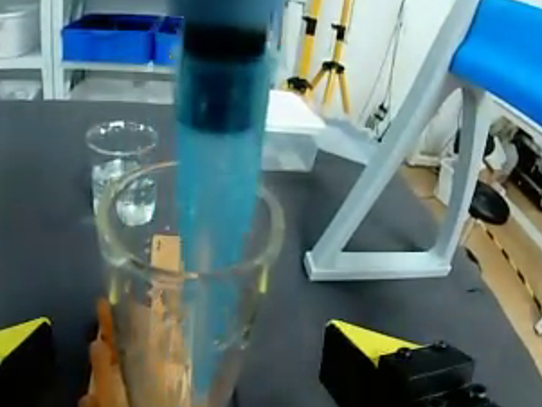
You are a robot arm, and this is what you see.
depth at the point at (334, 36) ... 2.16 meters
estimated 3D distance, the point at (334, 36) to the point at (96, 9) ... 1.43 meters
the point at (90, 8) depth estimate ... 1.82 meters
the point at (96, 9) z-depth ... 1.83 meters
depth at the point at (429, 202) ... 2.20 meters
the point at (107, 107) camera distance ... 0.57 meters
